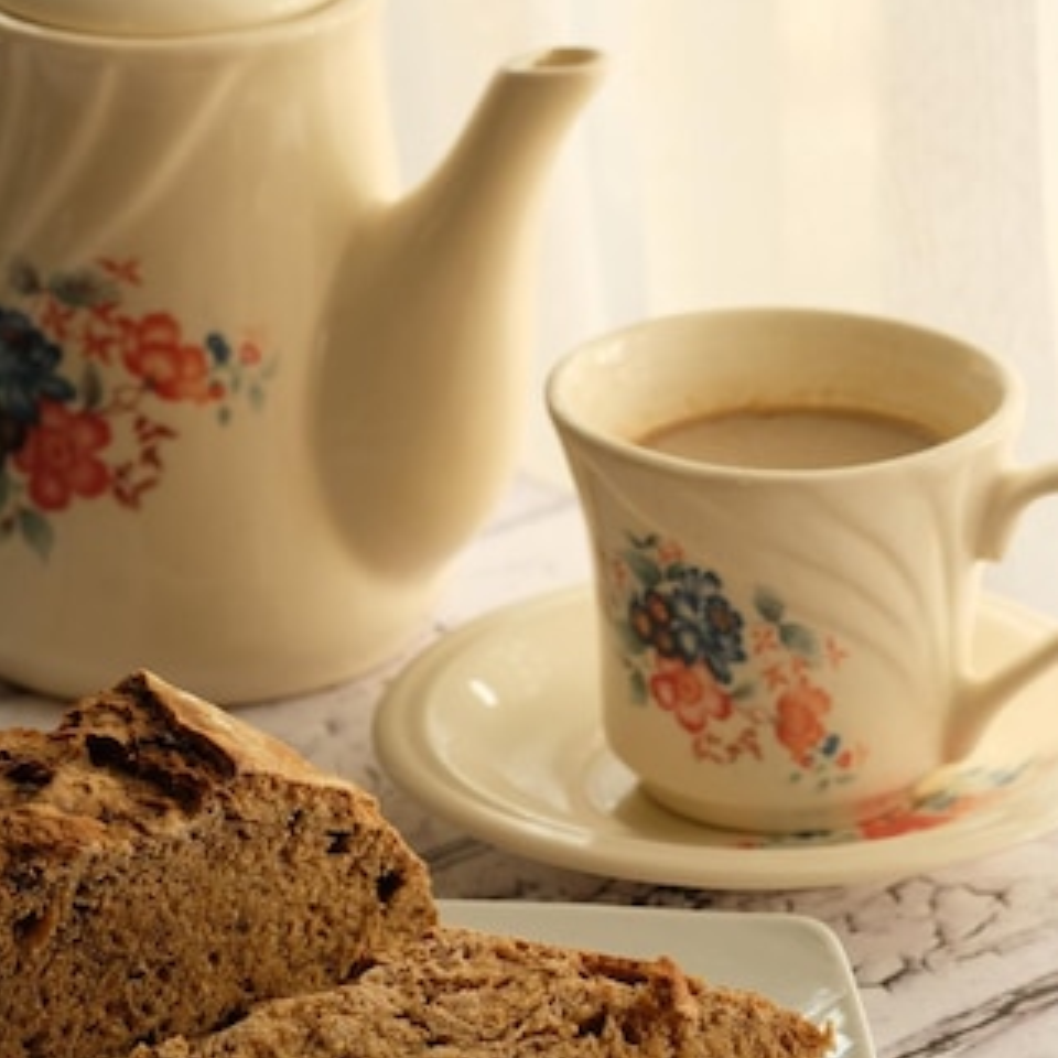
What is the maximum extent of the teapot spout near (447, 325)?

10.7 cm

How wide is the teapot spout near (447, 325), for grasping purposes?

4.0 cm

